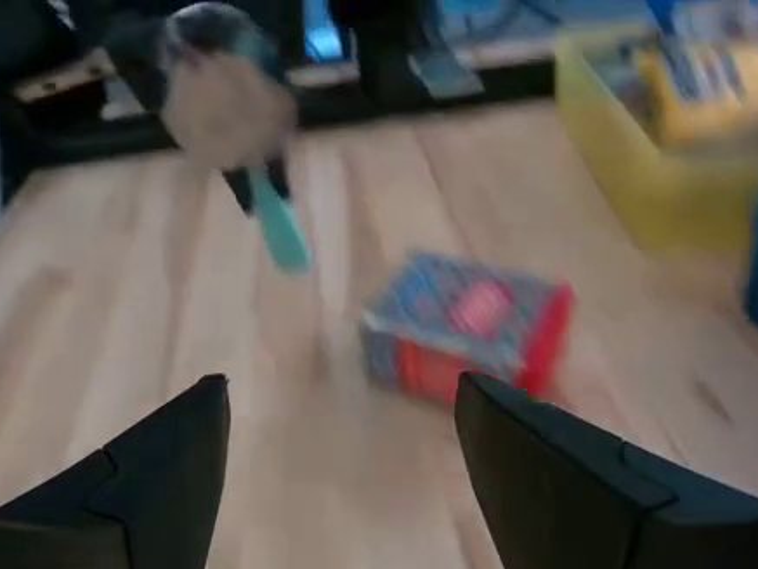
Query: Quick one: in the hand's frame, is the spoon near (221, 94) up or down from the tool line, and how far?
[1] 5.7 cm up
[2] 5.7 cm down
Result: 1
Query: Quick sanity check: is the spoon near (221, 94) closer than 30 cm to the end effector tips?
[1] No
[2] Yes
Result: 2
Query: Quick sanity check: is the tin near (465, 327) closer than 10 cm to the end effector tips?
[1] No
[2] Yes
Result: 1
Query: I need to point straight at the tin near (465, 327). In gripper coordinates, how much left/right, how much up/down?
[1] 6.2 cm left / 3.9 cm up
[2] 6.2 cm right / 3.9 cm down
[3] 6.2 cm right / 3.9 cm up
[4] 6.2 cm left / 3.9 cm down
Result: 2
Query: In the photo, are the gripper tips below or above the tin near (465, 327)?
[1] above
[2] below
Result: 2
